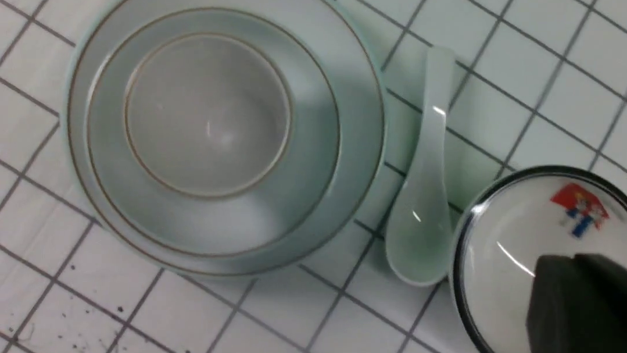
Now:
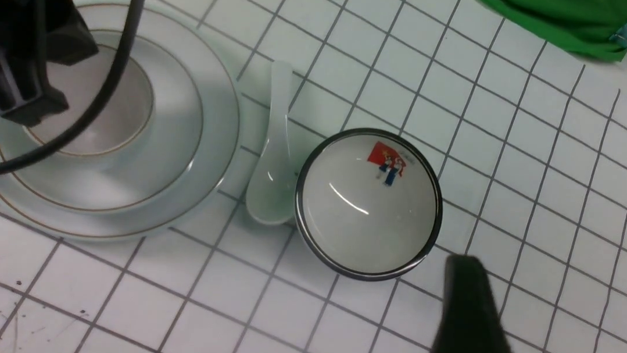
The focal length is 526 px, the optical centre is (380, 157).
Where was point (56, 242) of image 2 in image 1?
[160, 268]
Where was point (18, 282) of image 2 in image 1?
[120, 308]
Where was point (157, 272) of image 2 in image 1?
[273, 315]
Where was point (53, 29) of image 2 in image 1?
moved
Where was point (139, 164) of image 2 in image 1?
[257, 192]
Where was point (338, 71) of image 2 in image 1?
[516, 63]
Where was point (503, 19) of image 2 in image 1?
out of view
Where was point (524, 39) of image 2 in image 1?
out of view
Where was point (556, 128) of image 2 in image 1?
out of view
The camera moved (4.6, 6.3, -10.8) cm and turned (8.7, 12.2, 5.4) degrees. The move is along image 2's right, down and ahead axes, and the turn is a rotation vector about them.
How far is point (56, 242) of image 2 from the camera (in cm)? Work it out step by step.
In image 1: (160, 268)
Lens distortion: small
Without the rotation = (160, 268) rotated by (-8.7, -12.2, -5.4) degrees = (15, 406)
Shift in y = 406 - 242 = 164 px
Pixels from centre = 406 - 157 = 249 px
Depth = (focal length * move down - pixels from centre * move ahead) / shift = (526 * 6.3 - 249 * (-10.8)) / 164 = (3313.8 - (-2689.2)) / 164 = 6003 / 164 = 36.6 cm
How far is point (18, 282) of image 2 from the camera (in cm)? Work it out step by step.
In image 1: (120, 308)
Lens distortion: small
Without the rotation = (120, 308) rotated by (-8.7, -12.2, -5.4) degrees = (-40, 466)
Shift in y = 466 - 282 = 184 px
Pixels from centre = 466 - 157 = 309 px
Depth = (focal length * move down - pixels from centre * move ahead) / shift = (526 * 6.3 - 309 * (-10.8)) / 184 = (3313.8 - (-3337.2)) / 184 = 6651 / 184 = 36.1 cm
